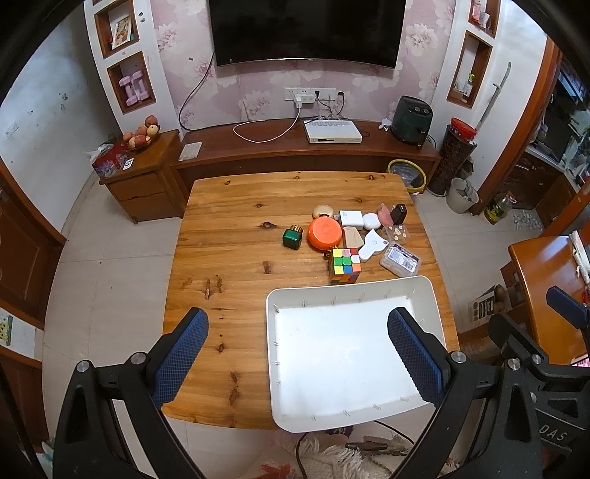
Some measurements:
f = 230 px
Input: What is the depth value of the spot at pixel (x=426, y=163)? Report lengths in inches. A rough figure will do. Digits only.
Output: 49
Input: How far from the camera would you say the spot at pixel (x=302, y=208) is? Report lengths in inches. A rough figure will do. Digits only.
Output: 22
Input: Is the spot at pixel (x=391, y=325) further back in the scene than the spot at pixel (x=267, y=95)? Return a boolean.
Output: False
